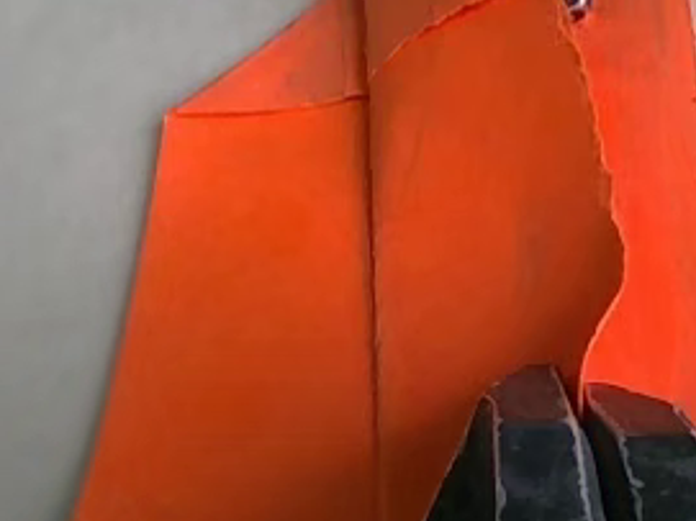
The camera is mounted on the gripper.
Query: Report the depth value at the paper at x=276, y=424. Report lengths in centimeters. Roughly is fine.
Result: about 11 centimeters
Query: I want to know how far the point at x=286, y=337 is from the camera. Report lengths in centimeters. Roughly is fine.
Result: about 12 centimeters
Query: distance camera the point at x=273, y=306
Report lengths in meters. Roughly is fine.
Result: about 0.12 meters
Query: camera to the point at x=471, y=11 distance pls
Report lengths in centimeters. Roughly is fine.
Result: about 13 centimeters
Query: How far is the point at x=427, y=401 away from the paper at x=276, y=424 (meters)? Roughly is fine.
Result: about 0.02 meters
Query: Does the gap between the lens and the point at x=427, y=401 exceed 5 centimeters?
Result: yes
